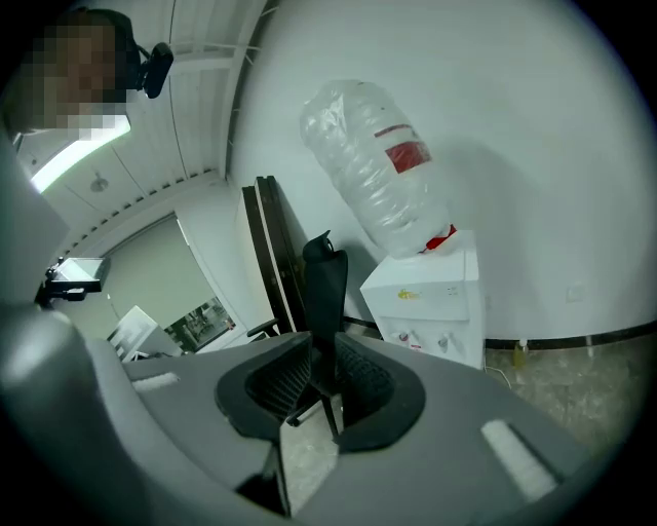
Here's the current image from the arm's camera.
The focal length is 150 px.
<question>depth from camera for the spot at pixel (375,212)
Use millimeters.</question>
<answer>Approximately 350 millimeters.</answer>
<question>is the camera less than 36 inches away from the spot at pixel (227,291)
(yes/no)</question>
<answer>no</answer>
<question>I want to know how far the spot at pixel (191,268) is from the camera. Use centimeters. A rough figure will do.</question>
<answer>Close to 195 centimeters.</answer>
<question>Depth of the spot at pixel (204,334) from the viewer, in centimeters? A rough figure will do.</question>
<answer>198 centimeters, roughly.</answer>
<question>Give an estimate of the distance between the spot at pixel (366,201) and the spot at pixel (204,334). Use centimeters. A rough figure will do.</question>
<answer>That's roughly 294 centimeters.</answer>
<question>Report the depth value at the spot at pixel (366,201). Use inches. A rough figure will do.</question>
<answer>I'd say 14 inches.</answer>
